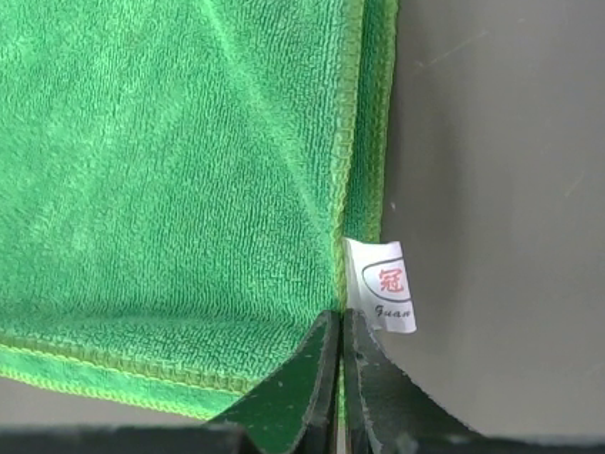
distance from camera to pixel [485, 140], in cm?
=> ~16.3 centimetres
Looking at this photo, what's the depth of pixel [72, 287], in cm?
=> ~20.7 centimetres
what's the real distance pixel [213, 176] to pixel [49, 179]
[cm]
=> ~6.7 centimetres
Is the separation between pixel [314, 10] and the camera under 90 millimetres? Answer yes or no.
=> no
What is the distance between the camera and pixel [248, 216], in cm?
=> ~18.1 centimetres
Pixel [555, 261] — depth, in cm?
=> ~16.1 centimetres
